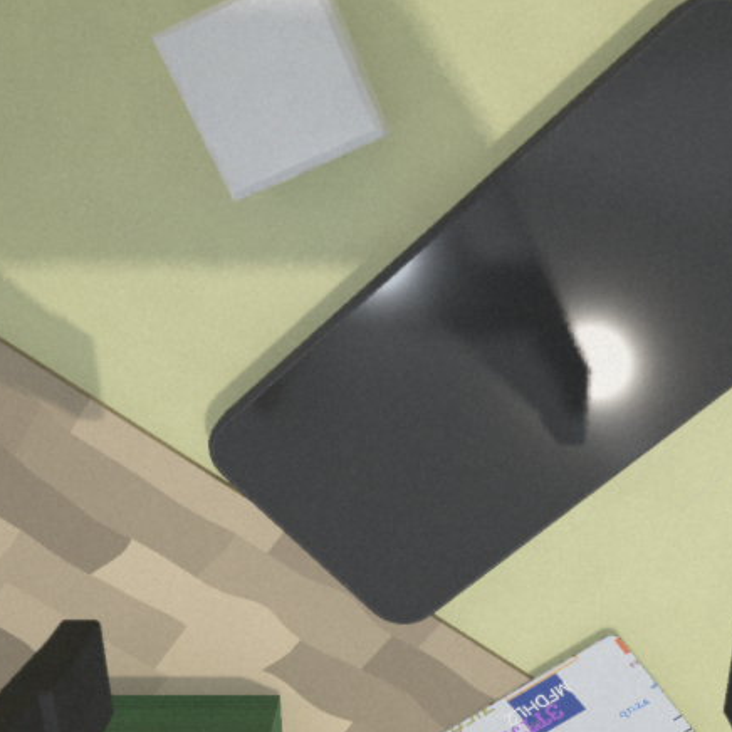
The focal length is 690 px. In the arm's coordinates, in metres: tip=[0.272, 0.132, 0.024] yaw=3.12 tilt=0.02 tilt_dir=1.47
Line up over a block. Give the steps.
Block: at (274, 81)
Where the gripper would land: (422, 480)
Offset right in the picture ≈ -0.026 m
Offset up in the picture ≈ 0.091 m
Picture right, in the arm's axes = (cos(yaw), sin(yaw)) = (cos(3.12), sin(3.12)) = (-1.000, 0.022)
Picture up, in the arm's axes = (-sin(yaw), cos(yaw)) = (-0.022, -1.000)
Move = offset right × picture right + offset up × picture up = -0.026 × (-1.000, 0.022) + 0.091 × (-0.022, -1.000) = (0.024, -0.092) m
Goal = tip + move = (0.272, 0.132) + (0.024, -0.092) = (0.296, 0.040) m
Length of the move = √(0.024² + (-0.092)²) = 0.095 m
Lined up before moving (within 0.02 m)? 0.095 ≥ 0.02, so no
